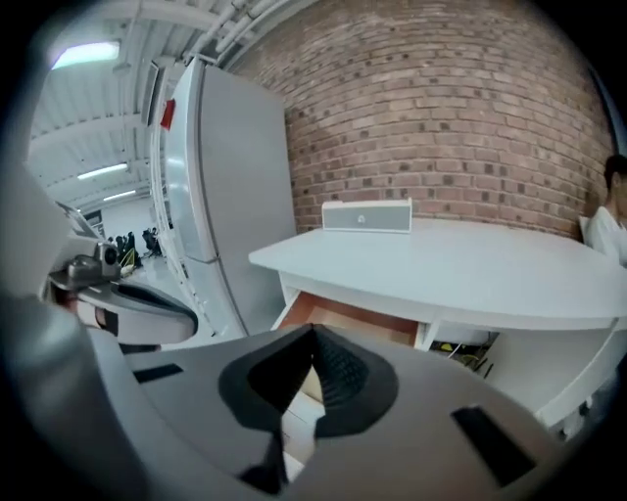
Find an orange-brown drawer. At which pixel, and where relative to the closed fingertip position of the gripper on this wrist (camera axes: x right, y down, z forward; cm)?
(343,316), offset (8.7, 12.5, 28.1)

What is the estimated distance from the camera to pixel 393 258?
0.218 m

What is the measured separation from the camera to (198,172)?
0.384 metres

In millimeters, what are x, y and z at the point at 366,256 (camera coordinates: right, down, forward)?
(87, 7, 237)

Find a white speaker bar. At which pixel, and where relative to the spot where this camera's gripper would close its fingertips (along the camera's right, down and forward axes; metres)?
[367, 216], offset (0.145, -0.147, 0.256)

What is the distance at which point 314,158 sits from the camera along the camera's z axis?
2.444 ft

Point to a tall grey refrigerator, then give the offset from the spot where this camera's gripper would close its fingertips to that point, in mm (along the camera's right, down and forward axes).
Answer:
[211,187], offset (-360, -286, 329)

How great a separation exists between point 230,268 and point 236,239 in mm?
122

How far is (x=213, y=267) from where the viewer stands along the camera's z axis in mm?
477

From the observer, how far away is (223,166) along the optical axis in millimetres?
461

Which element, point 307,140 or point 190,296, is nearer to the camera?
point 307,140

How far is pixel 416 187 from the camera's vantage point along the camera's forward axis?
54.1 centimetres

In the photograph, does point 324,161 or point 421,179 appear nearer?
point 421,179

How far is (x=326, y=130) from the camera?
2.137ft

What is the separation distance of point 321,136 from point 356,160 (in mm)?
247

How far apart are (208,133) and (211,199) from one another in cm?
25.0

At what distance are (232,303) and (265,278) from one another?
0.209m

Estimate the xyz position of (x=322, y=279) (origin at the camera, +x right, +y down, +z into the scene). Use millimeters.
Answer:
(11, 35, 189)

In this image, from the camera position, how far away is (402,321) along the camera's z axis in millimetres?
292
